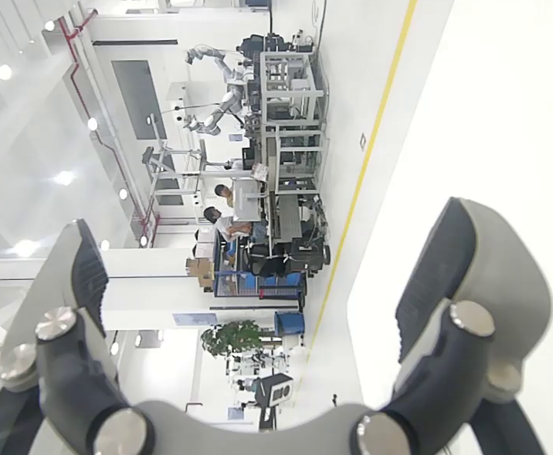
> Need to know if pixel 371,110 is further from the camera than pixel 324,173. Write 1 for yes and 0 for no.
0
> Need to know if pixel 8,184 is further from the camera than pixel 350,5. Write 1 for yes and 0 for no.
1
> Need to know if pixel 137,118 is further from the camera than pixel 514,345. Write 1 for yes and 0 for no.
1
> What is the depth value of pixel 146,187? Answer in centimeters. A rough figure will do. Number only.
700
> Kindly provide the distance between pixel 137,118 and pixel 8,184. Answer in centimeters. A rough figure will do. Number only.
295
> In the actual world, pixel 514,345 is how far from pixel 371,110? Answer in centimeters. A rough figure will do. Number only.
287
